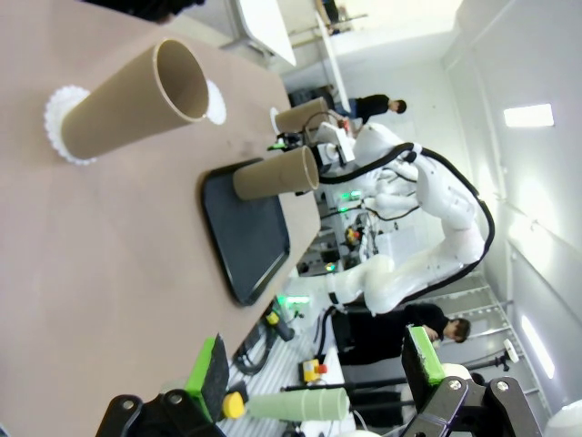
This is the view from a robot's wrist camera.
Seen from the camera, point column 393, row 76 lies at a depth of 468.6cm.
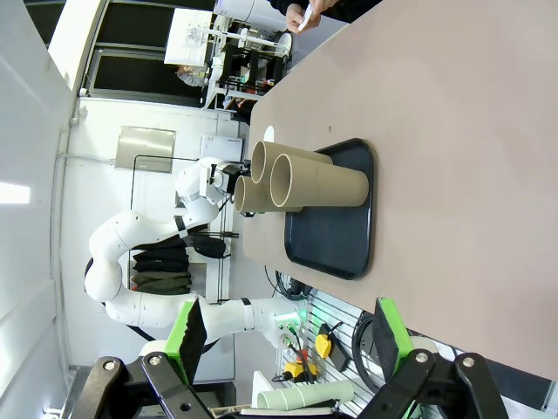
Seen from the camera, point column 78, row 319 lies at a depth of 368.9cm.
